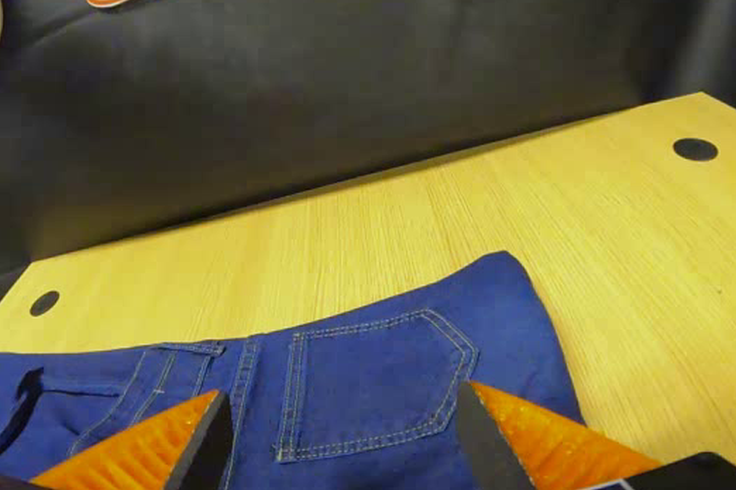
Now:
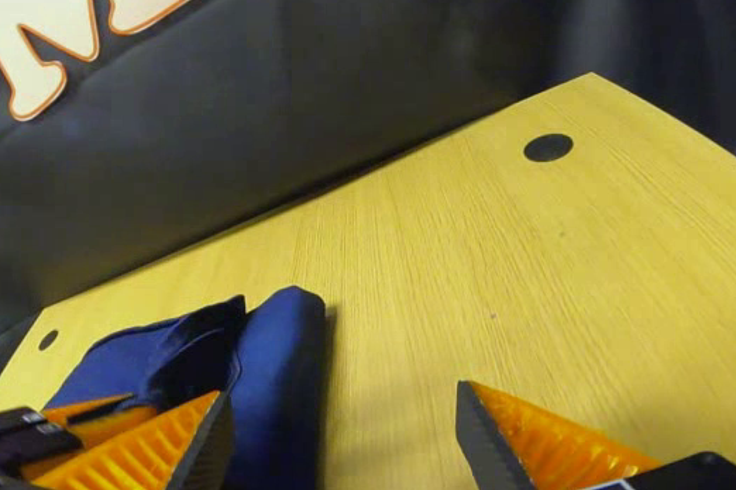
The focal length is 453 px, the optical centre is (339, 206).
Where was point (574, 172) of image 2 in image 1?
[729, 174]
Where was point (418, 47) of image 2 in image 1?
[578, 29]
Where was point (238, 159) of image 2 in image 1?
[366, 105]
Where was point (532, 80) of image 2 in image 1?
[650, 90]
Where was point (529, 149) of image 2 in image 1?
[677, 148]
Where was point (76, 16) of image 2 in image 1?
out of view
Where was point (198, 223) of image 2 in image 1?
[286, 175]
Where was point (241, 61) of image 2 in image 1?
out of view
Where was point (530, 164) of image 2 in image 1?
[684, 160]
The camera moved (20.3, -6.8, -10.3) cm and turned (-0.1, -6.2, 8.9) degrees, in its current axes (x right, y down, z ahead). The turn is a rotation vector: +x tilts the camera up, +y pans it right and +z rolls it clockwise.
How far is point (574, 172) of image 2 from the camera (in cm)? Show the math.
In image 1: (729, 174)
Lens distortion: too large to triangulate
Depth by eye ≈ 41.0 cm
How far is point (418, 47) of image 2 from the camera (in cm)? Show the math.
In image 1: (578, 29)
Lens distortion: too large to triangulate
Depth by eye ≈ 53.9 cm
